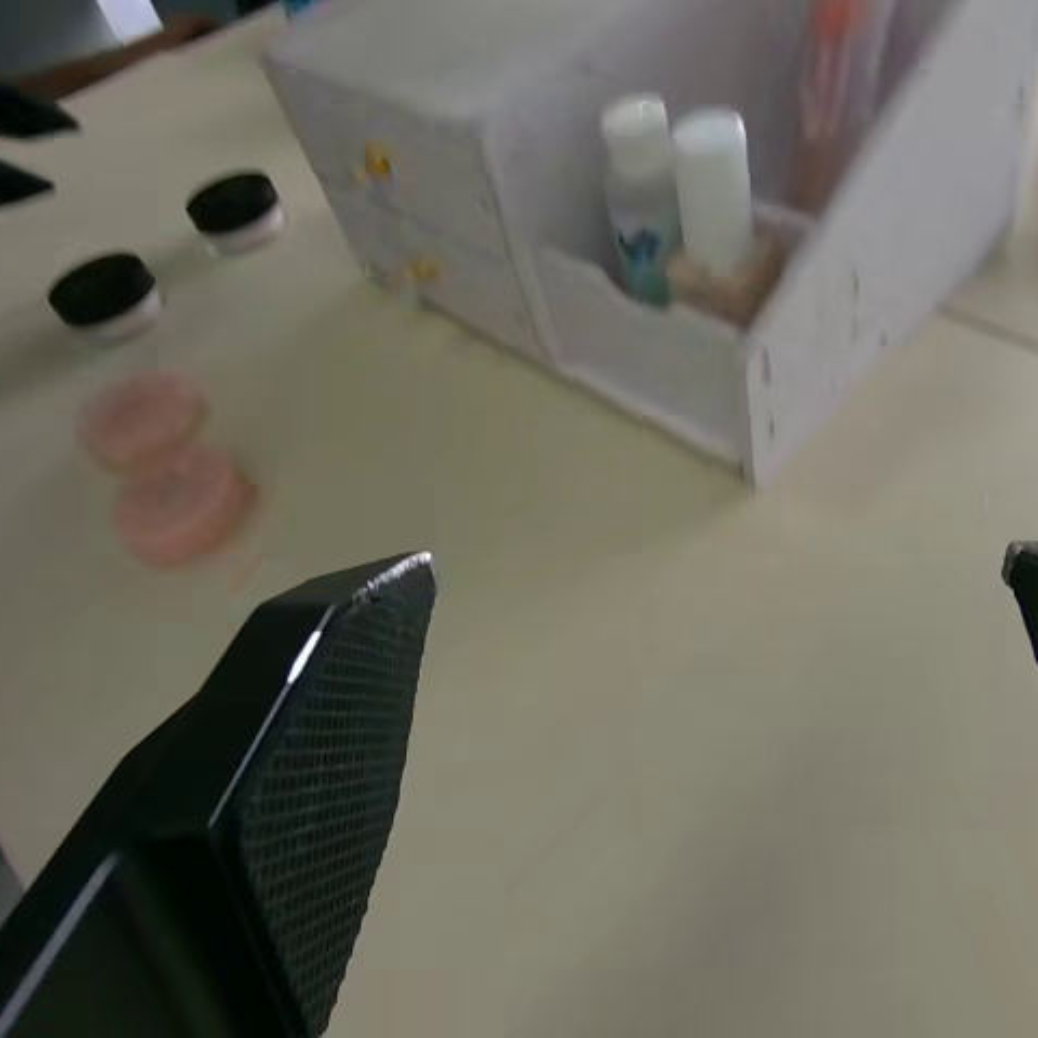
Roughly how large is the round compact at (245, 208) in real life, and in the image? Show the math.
Physical size ≈ 4.9 cm
Opposite edges: (200, 231), (275, 194)
Apparent size = sqrt((275 - 200)^2 + (231 - 194)^2) = 84 px
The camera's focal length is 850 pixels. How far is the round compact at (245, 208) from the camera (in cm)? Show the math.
Depth = focal length * physical size / apparent size = 850 * 4.9 / 84 = 49.6 cm
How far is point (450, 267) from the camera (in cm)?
37.6
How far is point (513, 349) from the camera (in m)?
0.388
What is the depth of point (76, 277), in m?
0.464
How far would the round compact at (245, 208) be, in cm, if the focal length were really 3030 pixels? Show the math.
Depth = focal length * physical size / apparent size = 3030 * 4.9 / 84 = 176.8 cm
